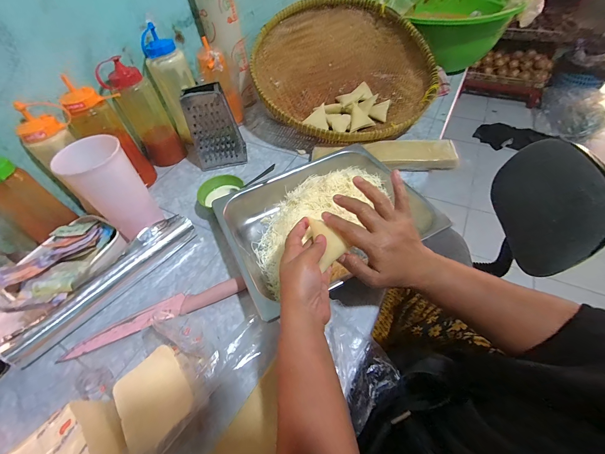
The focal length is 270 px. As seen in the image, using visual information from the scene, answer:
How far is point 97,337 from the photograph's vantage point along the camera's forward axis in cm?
41.4

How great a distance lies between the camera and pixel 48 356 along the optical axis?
40.1cm

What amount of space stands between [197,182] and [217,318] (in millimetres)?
335

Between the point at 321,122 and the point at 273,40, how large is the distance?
10.43 inches

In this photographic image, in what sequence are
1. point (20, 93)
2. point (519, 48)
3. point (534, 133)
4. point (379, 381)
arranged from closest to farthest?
point (379, 381), point (20, 93), point (534, 133), point (519, 48)

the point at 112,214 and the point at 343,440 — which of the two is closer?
the point at 343,440

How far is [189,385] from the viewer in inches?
12.73

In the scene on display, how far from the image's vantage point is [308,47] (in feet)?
2.497

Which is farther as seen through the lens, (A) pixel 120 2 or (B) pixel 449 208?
(B) pixel 449 208

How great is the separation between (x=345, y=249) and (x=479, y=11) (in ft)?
3.317

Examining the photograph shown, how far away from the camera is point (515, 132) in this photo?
5.641 ft

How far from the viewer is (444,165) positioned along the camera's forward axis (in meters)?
0.551

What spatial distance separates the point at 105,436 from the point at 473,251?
64.11 inches

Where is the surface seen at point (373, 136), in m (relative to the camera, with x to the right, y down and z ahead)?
(0.151, -0.195, 0.586)

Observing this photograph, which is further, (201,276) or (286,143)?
(286,143)

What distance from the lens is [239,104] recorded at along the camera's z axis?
2.373 feet

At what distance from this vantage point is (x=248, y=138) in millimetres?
715

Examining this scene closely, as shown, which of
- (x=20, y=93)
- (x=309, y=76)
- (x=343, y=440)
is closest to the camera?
(x=343, y=440)

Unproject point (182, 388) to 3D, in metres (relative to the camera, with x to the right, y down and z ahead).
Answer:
(-0.140, 0.188, 0.318)

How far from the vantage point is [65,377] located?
38.1 centimetres

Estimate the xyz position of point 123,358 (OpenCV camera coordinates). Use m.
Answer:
(-0.257, 0.188, 0.392)

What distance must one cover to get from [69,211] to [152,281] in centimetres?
23.0

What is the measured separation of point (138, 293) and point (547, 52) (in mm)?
2762
